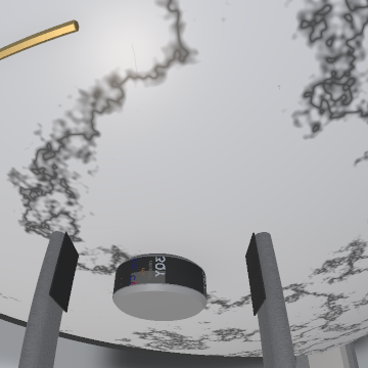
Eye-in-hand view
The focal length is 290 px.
Prompt: Checking alignment with the driver bit: does the arm go left or right?
Options: left | right
Response: left

Prompt: The can: nearer than 6 cm to the end effector's fingertips?
Options: No | Yes
Response: No

Prompt: Compute the distance along the gripper's forward axis from the finger tips to the driver bit.
Options: 5.8 cm | 3.0 cm
Response: 5.8 cm

